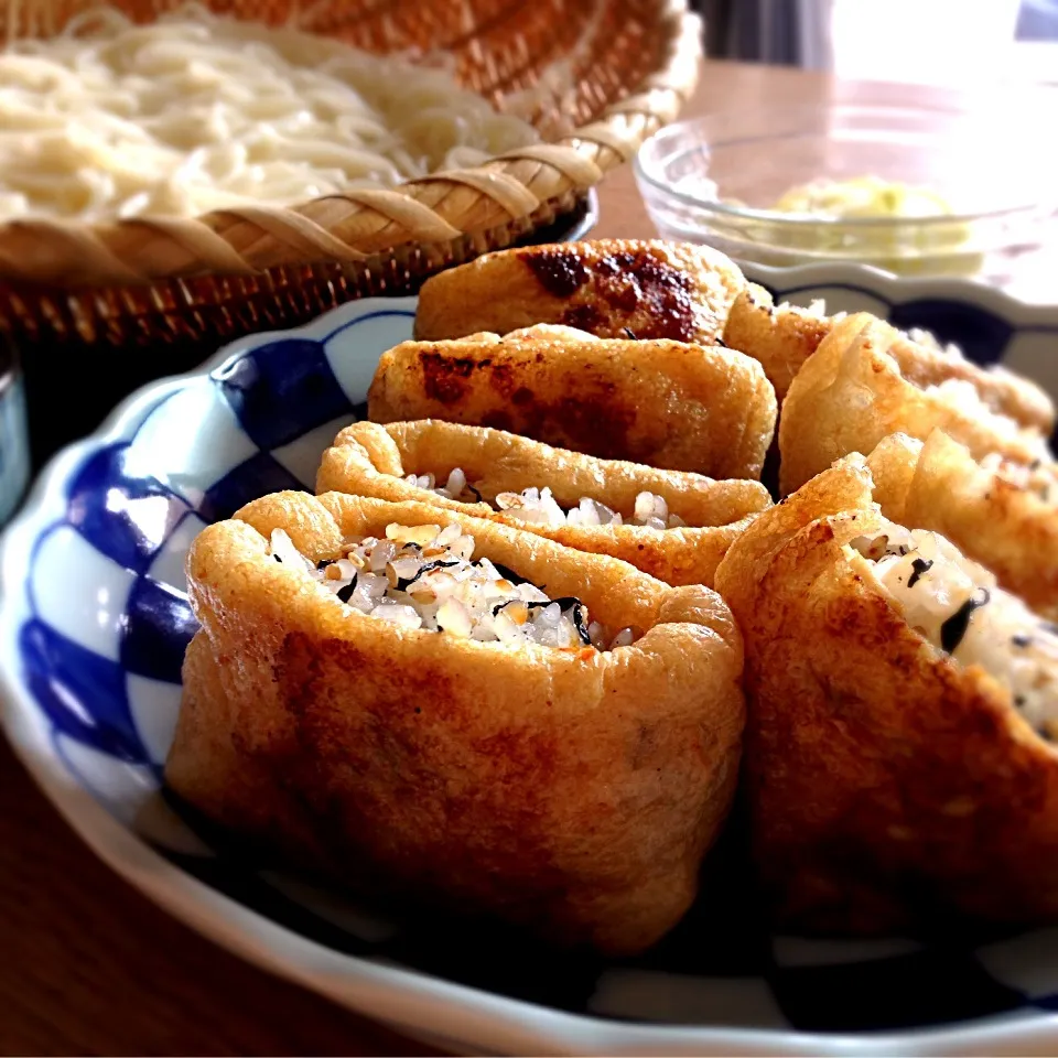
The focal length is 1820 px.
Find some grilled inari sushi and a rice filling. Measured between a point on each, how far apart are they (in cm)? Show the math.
Grilled inari sushi: pixel (461, 713), depth ≈ 22.5 cm
Rice filling: pixel (447, 589), depth ≈ 24.0 cm
Gap in the image plane ≈ 1.5 cm
Depth gap = 24.0 − 22.5 = 1.5 cm
Distance = √(gap in the image plane² + depth gap²) = √(1.5² + 1.5²) = 2.1 cm
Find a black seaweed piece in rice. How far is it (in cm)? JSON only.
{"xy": [961, 621], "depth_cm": 22.0}
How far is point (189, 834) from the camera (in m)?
0.235
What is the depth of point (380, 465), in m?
0.285
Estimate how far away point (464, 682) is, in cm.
22.5
